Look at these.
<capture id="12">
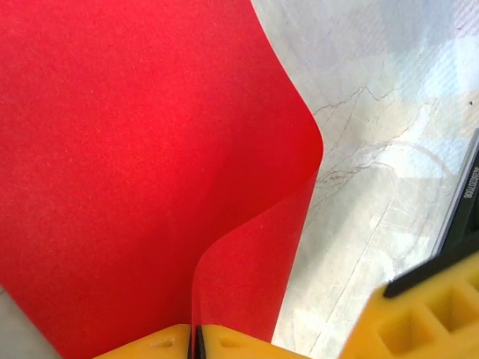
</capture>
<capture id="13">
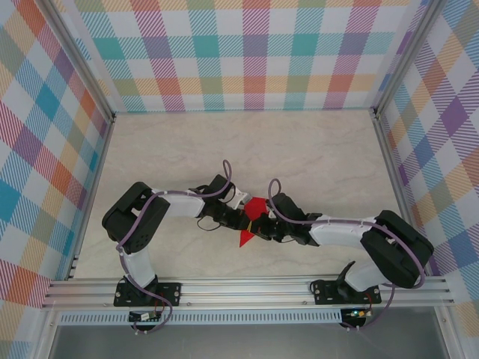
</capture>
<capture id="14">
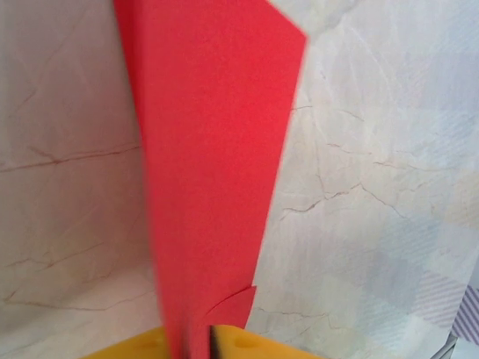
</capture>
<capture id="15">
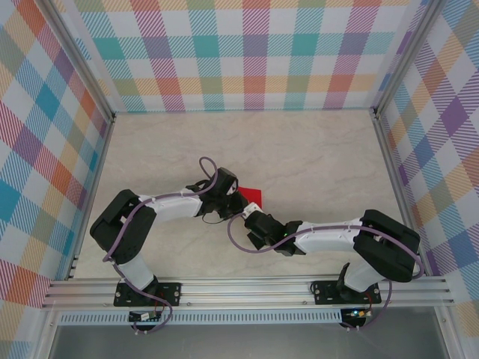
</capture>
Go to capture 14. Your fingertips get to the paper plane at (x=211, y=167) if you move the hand 0.5 cm right, 3.5 cm up and 4.1 cm forward.
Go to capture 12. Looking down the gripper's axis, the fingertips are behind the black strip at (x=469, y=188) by 22.3 cm.
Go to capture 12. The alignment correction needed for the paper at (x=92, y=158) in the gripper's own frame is 2.2 cm left and 5.1 cm up.
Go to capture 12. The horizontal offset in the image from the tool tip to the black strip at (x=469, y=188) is 25.3 cm right.
